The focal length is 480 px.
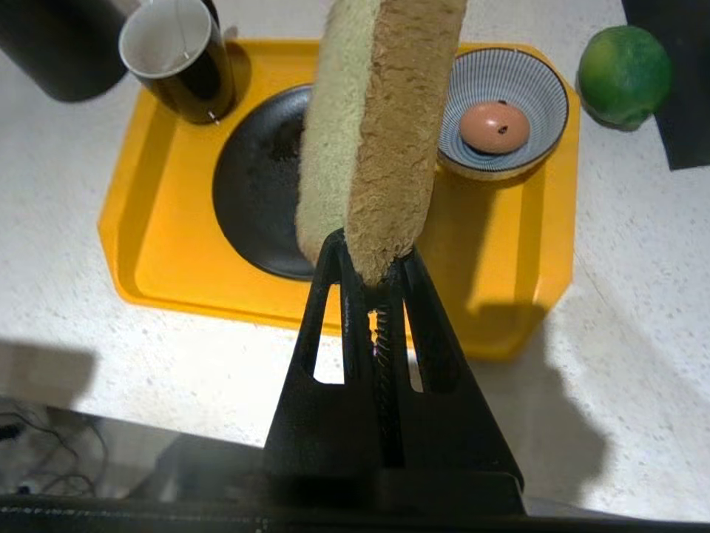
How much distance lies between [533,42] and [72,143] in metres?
0.512

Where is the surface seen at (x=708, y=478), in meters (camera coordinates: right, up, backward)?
(0.261, -0.157, -0.369)

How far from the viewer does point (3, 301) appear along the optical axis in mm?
475

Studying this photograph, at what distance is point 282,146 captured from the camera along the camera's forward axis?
47.5cm

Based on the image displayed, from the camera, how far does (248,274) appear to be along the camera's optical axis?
45.0cm

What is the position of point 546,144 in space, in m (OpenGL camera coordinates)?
(0.154, 0.099, -0.396)

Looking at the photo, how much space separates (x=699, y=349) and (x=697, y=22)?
314mm

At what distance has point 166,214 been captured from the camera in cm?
47.9

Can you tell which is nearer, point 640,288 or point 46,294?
point 640,288

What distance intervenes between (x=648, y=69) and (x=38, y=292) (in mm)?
605

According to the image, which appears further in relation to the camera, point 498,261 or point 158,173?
point 158,173

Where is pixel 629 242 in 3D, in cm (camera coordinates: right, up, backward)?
(23.5, 2.1, -42.5)

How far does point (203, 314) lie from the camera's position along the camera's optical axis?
17.02 inches

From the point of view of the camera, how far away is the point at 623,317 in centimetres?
40.8

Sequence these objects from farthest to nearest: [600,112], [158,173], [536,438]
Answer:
[158,173] > [600,112] > [536,438]

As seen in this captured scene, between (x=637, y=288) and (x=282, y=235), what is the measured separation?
1.021 ft

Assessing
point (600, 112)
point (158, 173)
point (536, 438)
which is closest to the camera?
point (536, 438)

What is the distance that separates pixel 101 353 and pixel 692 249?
541mm

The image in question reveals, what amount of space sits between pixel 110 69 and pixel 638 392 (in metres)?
0.613

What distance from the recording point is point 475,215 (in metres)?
0.444

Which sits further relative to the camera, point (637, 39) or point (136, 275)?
point (136, 275)

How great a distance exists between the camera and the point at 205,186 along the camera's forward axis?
482 millimetres

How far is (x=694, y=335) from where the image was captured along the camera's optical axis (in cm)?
39.8
